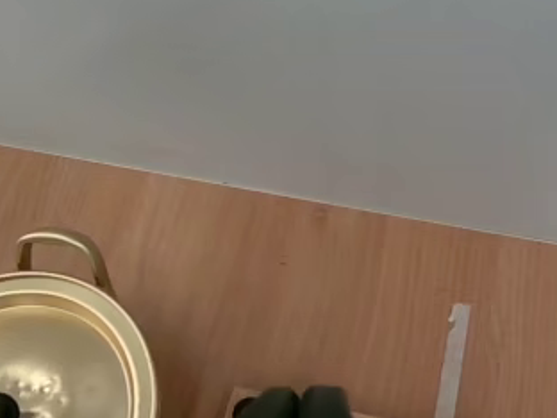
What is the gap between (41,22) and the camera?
41.9cm

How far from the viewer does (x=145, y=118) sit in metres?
0.48

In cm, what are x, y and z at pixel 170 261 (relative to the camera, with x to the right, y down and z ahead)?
(-7.5, 3.8, 51.2)

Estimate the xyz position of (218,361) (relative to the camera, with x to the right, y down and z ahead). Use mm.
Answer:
(-39, 102, 469)

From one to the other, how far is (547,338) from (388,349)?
108 mm

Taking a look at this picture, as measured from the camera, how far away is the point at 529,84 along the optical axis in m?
0.34

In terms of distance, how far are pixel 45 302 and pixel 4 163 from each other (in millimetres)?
185

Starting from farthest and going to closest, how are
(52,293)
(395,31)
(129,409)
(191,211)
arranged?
(191,211), (52,293), (129,409), (395,31)

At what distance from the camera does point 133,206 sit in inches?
21.18

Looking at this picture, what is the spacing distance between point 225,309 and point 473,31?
0.26 meters

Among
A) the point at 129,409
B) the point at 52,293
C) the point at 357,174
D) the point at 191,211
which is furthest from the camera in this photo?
the point at 191,211

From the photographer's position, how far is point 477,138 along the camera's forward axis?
398 mm

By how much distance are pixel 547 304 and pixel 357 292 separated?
0.431 feet

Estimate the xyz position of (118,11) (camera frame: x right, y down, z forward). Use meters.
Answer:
(-0.084, -0.106, 0.390)

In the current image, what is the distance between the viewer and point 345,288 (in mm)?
483

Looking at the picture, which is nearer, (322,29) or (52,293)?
(322,29)

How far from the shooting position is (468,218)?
1.582 ft

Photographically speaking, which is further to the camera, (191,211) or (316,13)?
(191,211)

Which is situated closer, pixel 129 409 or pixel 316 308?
pixel 129 409

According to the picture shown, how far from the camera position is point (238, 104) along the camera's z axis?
439mm

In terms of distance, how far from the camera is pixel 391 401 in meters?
0.44

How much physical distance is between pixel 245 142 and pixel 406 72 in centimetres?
14.6

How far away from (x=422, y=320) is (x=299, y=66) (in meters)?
0.19
